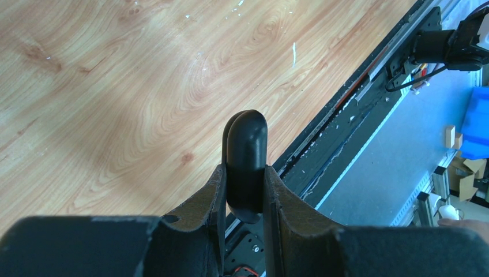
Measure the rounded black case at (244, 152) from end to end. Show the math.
Real size ≈ 6.2 cm
Edge pixels: (241, 220), (246, 110)
Apparent size = √((246 − 241)² + (220 − 110)²) = 110 px
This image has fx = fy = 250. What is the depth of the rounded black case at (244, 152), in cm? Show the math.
Depth = focal length × real size ÷ apparent size = 250 × 6.2 ÷ 110 = 14.1 cm
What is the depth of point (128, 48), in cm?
24.5
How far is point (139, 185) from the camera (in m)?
0.29
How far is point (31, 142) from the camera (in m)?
0.22
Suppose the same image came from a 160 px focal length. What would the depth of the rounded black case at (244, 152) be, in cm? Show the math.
Depth = focal length × real size ÷ apparent size = 160 × 6.2 ÷ 110 = 9.0 cm
